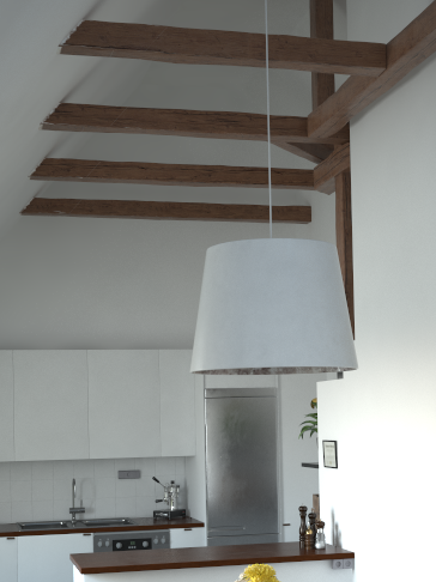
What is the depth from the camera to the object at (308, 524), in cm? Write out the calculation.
Edge pixels: (305, 505), (306, 549)
Physical size across the view ≈ 28.6 cm
Size in the image = sqrt((306 - 305)^2 + (549 - 505)^2) = 44 px
Focal length ≈ 1060 px
Depth = focal length * physical size / size in the image = 1060 * 28.6 / 44 = 689.0 cm
